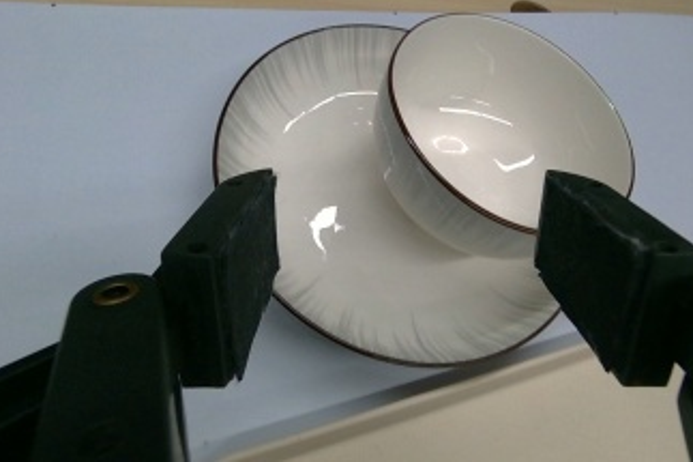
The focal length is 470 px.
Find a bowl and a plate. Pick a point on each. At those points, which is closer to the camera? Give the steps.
Bowl: at (496, 112), depth ≈ 24.4 cm
Plate: at (423, 306), depth ≈ 21.4 cm
Depths: 21.4 < 24.4
Answer: plate
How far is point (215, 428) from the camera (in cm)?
17.5
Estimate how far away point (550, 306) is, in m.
0.207
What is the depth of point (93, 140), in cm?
21.5
